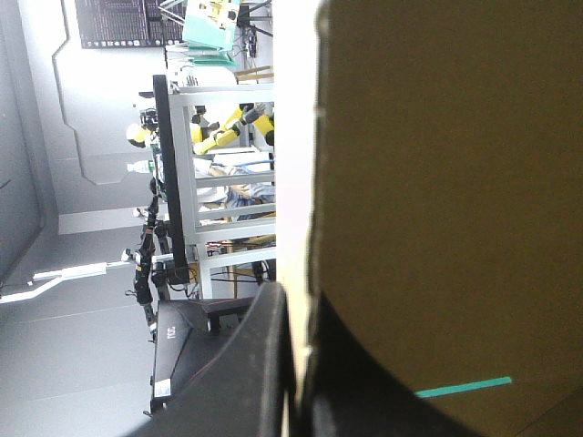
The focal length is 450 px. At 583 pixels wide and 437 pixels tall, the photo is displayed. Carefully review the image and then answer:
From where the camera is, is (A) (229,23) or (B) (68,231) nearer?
(A) (229,23)

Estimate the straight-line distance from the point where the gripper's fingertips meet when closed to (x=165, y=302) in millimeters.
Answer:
1756

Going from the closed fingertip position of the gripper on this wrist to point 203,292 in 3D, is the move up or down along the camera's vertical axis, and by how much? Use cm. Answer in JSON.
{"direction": "down", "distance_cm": 41.6}

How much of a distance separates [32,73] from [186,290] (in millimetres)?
3778

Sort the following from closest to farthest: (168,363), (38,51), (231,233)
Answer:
(168,363), (231,233), (38,51)

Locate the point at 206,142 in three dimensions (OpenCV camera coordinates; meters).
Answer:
(-0.587, -0.387, 3.244)

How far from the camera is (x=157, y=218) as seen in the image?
2.161m

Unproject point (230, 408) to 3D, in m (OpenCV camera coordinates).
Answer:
(-0.008, 0.030, 0.065)

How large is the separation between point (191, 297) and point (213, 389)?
7.267ft

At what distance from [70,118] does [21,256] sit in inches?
60.99

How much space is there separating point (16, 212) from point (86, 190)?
2.467 ft

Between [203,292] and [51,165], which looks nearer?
[203,292]

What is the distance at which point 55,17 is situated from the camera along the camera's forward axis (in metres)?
4.563

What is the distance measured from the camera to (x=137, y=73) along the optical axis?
194.24 inches

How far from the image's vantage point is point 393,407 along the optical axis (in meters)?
0.064

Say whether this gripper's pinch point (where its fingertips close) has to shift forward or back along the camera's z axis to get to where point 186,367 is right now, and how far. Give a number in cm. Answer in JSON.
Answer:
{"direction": "forward", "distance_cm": 126.9}

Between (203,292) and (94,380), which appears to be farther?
(94,380)

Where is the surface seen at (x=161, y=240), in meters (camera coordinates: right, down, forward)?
(-0.575, 0.204, 2.057)

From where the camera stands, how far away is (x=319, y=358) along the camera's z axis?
3.14 inches

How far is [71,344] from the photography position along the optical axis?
3770 mm

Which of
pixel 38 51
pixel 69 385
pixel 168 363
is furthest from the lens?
pixel 38 51

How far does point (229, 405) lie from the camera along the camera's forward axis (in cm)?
6.5

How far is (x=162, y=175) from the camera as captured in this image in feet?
6.101

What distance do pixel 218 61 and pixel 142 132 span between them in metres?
0.755

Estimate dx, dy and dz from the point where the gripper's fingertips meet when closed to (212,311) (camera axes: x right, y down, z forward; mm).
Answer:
(-269, 382, 1490)

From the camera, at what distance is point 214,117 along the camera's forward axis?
3.340 meters

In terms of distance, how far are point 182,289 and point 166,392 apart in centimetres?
89.8
